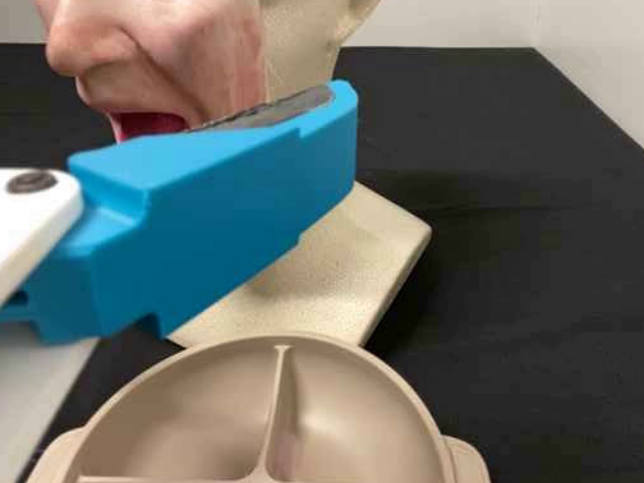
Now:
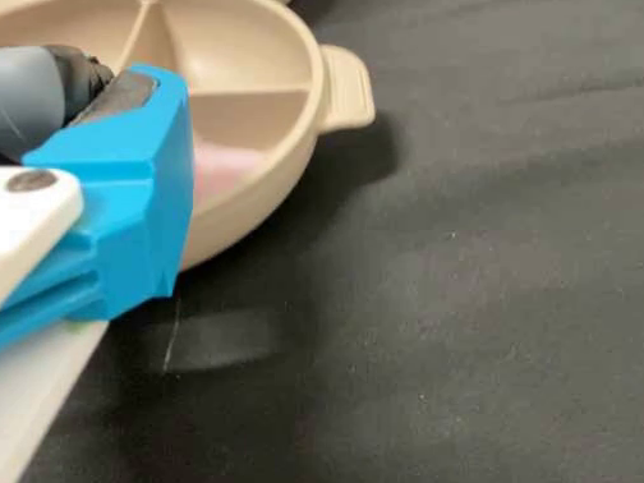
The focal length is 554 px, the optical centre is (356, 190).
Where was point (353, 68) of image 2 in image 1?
[476, 467]
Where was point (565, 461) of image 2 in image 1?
out of view
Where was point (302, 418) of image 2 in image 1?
out of view
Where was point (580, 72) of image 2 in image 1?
out of view
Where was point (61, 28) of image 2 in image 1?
[206, 370]
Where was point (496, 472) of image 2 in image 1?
out of view
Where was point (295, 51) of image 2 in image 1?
[418, 431]
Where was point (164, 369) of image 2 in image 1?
out of view
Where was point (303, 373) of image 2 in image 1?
out of view
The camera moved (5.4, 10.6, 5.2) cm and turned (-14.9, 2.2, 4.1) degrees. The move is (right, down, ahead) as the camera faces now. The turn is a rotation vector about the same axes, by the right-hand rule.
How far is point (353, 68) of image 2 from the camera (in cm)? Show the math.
Match in image 1: (476, 467)
Lens distortion: small
Without the rotation = (476, 467) rotated by (14.9, -2.2, -4.1) degrees = (457, 296)
Disparity in y = 296 − 68 = 228 px
Pixels from centre = 296 − 190 = 106 px
Depth = (focal length × move down − pixels from centre × move ahead) ÷ disparity = (554 × 10.6 − 106 × 5.2) ÷ 228 = (5872.4 − 551.2) ÷ 228 = 5321.2 ÷ 228 = 23.3 cm
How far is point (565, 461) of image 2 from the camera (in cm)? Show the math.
Match in image 1: out of view, so can't triangulate
Depth ≈ 17.3 cm
